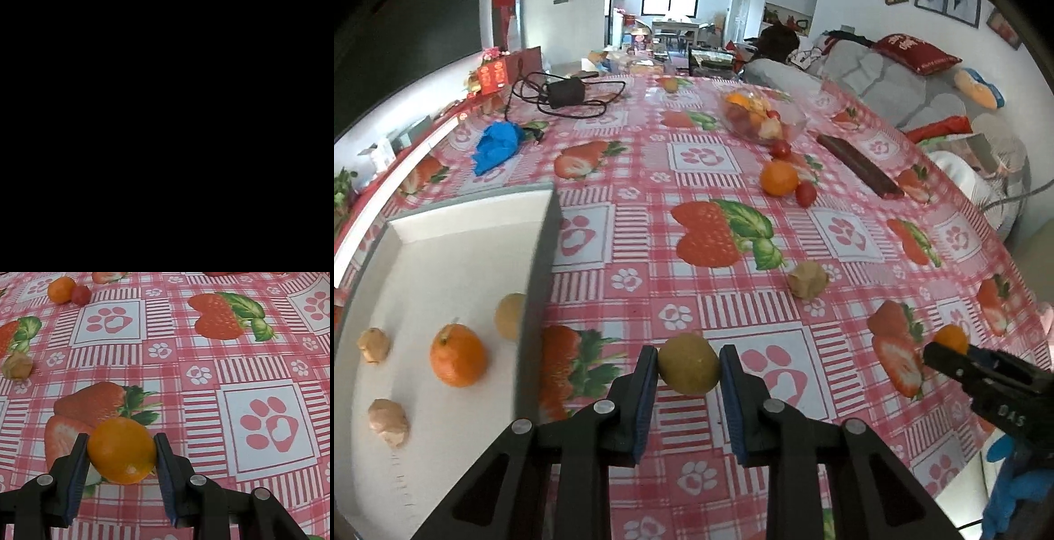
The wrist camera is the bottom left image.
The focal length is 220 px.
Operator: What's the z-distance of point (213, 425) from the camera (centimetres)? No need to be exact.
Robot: 15 cm
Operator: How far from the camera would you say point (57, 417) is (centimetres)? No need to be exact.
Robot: 15 cm
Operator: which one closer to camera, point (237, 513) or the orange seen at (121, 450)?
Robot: point (237, 513)
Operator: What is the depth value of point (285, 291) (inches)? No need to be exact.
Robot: 9 in
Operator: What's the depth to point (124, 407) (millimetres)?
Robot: 154 mm
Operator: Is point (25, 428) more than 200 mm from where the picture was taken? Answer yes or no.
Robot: no
